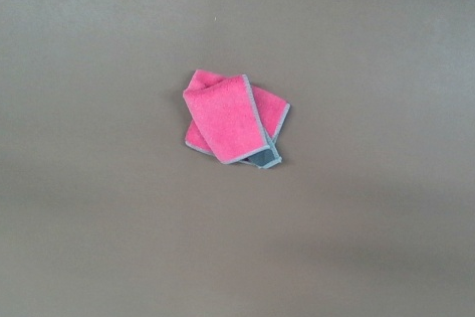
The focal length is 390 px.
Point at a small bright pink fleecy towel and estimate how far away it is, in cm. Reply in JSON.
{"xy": [237, 116], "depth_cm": 49.9}
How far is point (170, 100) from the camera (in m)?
0.529
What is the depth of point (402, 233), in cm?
58.9
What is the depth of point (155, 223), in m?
0.584
